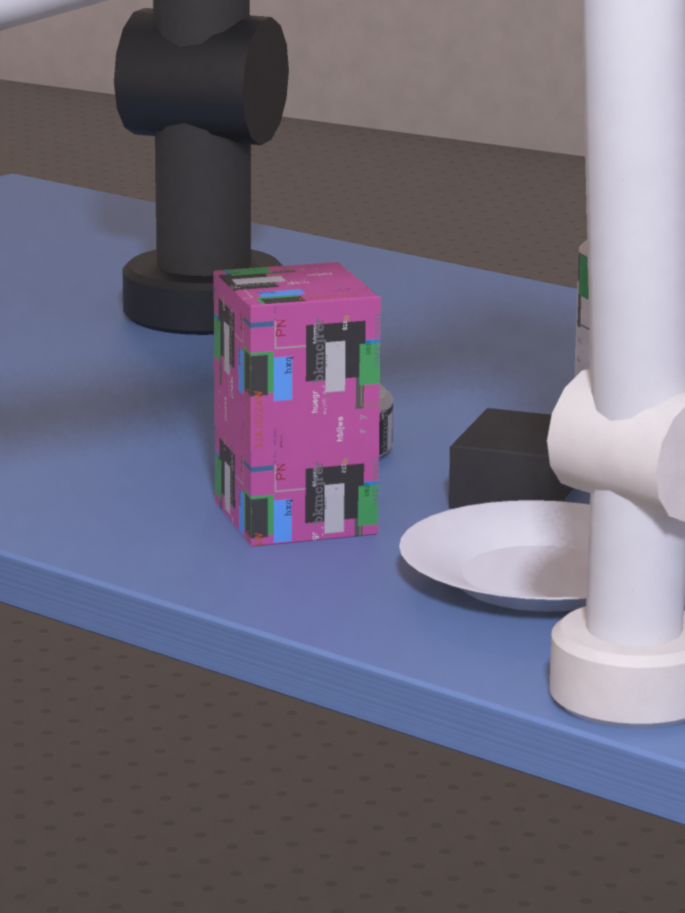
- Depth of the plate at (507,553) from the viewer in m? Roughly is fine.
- about 1.5 m
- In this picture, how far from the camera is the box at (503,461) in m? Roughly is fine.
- about 1.6 m
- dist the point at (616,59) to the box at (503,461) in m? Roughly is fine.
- about 0.4 m
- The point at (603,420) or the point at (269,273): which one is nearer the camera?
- the point at (603,420)
